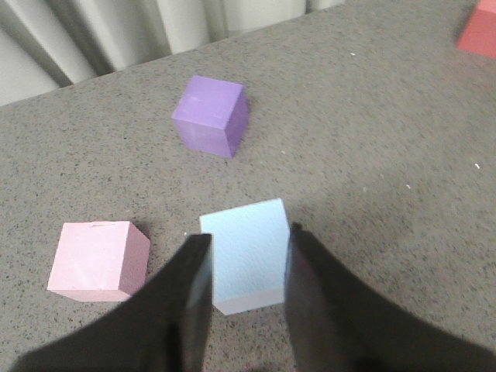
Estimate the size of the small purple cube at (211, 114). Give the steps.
Real size ≈ 8.4 cm
Edge pixels: (176, 107), (247, 123)
Apparent size = √((247 - 176)² + (123 - 107)²) = 73 px
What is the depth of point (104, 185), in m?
0.428
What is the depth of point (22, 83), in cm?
49.0
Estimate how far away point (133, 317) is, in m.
0.071
